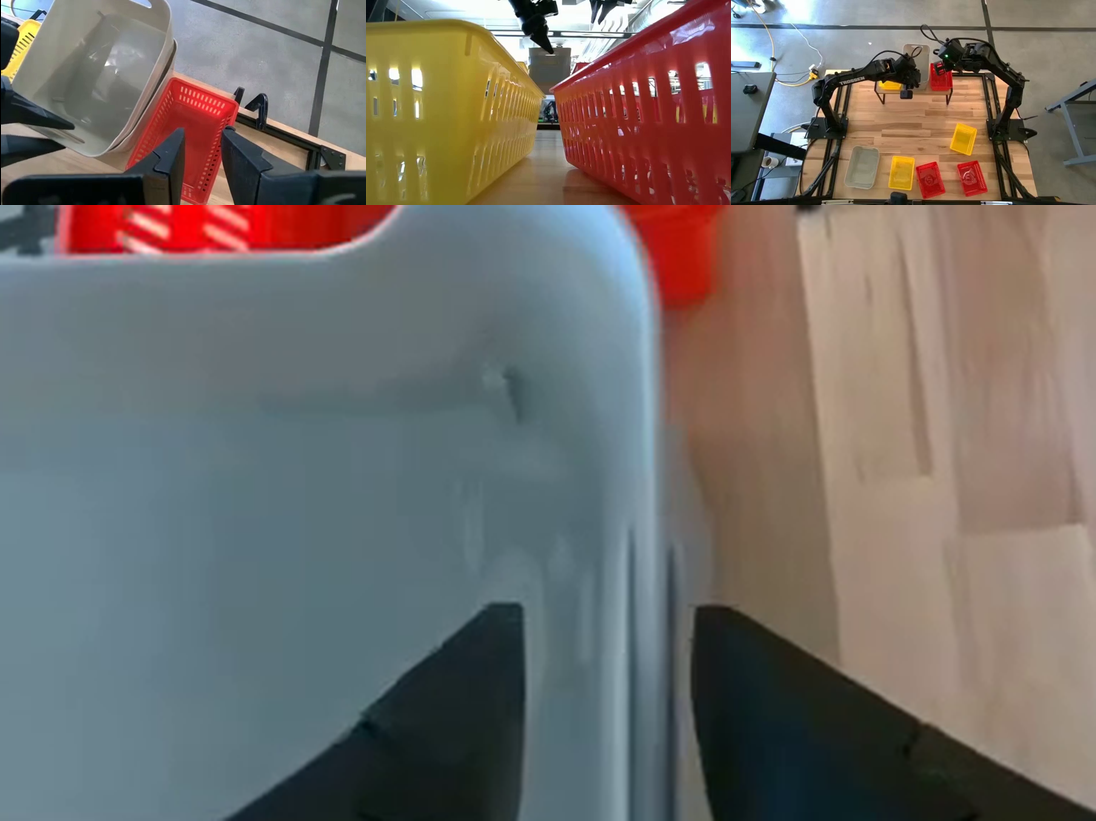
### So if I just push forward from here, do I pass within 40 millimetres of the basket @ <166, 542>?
No.

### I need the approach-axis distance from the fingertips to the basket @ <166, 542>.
63 millimetres.

